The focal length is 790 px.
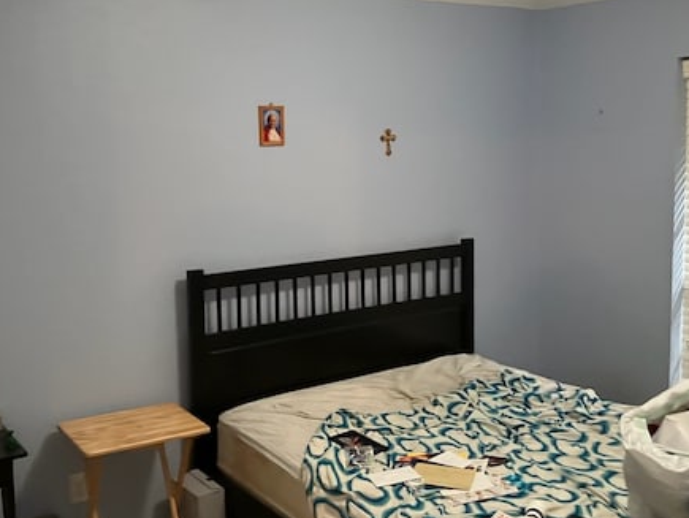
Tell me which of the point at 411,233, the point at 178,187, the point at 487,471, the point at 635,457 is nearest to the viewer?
the point at 635,457

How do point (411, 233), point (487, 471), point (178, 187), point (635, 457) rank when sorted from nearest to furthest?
point (635, 457) < point (487, 471) < point (178, 187) < point (411, 233)

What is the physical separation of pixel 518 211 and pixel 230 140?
190cm

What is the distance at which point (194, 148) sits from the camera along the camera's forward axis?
11.2 feet

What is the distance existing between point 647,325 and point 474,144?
51.8 inches

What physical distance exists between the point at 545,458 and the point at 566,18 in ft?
8.35

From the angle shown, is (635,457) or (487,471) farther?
(487,471)

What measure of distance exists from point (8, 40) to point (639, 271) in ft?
10.5

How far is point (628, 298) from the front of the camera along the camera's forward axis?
13.9 ft

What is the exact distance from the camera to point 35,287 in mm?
3099

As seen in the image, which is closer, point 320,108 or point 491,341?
point 320,108

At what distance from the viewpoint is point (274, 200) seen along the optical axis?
144 inches

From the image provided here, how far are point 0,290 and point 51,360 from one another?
0.35 meters

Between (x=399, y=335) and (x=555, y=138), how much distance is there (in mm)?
1488

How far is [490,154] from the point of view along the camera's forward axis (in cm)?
444

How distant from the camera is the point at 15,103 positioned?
2971mm

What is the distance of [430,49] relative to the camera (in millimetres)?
4112

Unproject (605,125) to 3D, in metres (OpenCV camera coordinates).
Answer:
(1.40, -0.71, 4.23)

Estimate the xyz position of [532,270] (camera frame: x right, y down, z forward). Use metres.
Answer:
(1.11, 0.06, 4.69)

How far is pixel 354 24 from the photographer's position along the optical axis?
382 centimetres

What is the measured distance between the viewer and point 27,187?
3037 millimetres

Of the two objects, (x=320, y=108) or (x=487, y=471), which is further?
(x=320, y=108)

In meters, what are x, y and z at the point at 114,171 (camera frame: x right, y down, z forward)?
(-0.94, -0.36, 3.22)
